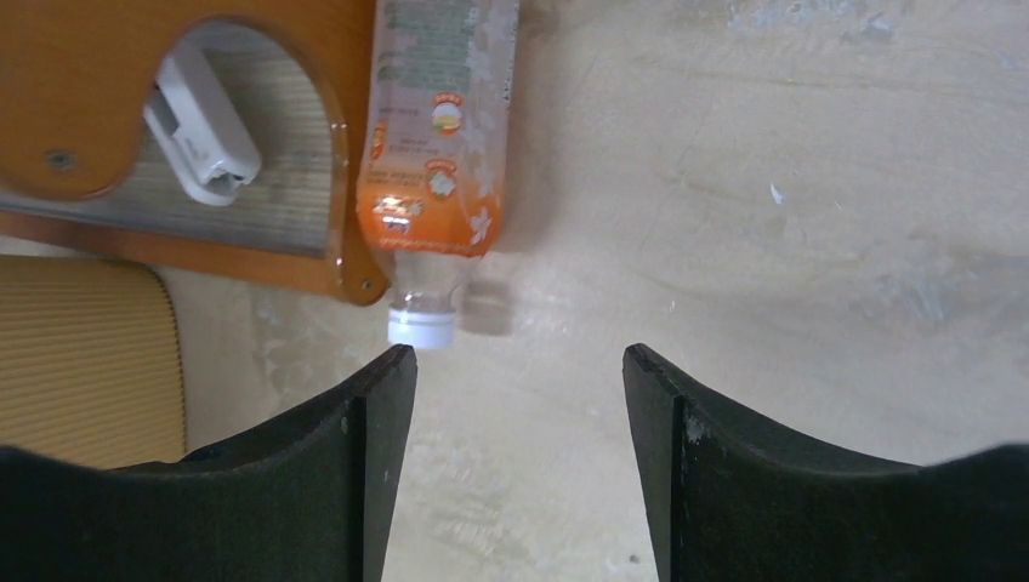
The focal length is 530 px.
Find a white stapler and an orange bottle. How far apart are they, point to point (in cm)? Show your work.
White stapler: pixel (200, 136), depth: about 27.8 cm
Orange bottle: pixel (436, 158), depth: about 20.8 cm
Gap in the image plane: about 14.2 cm
Depth gap = 27.8 - 20.8 = 7.0 cm
Distance = sqrt(gap in the image plane^2 + depth gap^2) = sqrt(14.2^2 + 7.0^2) = 15.8 cm
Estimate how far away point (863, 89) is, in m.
0.20
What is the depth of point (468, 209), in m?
0.22
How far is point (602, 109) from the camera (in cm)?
23.7
